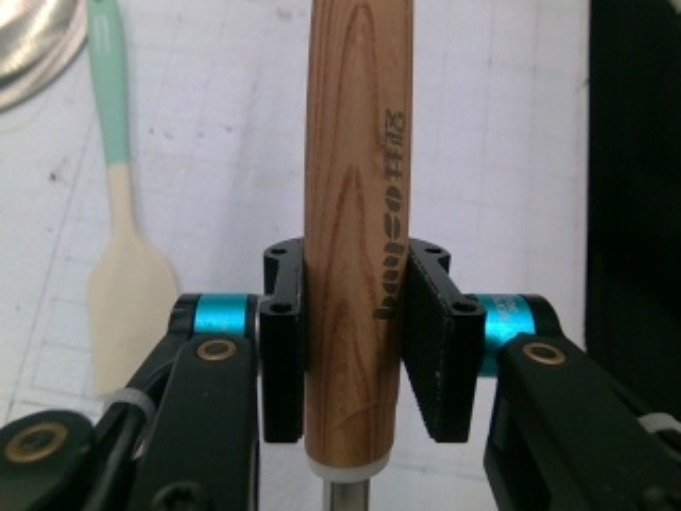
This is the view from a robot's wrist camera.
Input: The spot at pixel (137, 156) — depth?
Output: From the viewpoint of this photo, the spot at pixel (137, 156) is 222 mm away.
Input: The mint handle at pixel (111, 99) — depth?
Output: From the viewpoint of this photo, the mint handle at pixel (111, 99) is 223 mm away.
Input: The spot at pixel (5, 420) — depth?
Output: From the viewpoint of this photo, the spot at pixel (5, 420) is 190 mm away.
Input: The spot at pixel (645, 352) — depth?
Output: From the viewpoint of this photo, the spot at pixel (645, 352) is 278 mm away.
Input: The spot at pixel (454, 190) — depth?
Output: From the viewpoint of this photo, the spot at pixel (454, 190) is 229 mm away.
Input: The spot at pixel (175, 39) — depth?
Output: From the viewpoint of this photo, the spot at pixel (175, 39) is 238 mm away.
